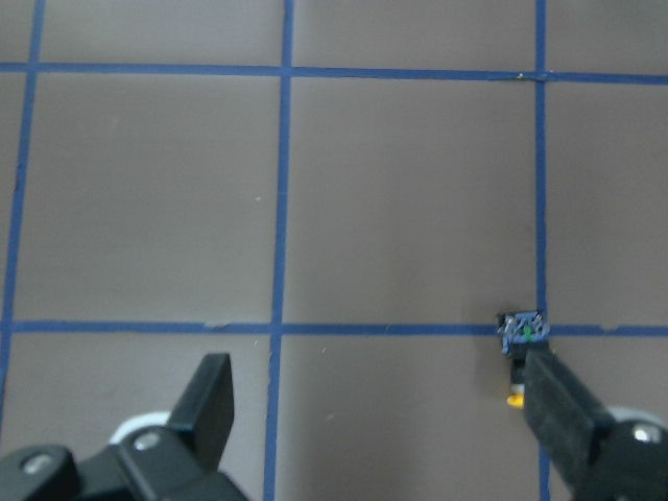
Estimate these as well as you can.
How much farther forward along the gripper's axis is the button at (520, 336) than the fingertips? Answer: Roughly 25 cm
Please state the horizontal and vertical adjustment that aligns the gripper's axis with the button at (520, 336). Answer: 14 cm to the right, 9 cm down
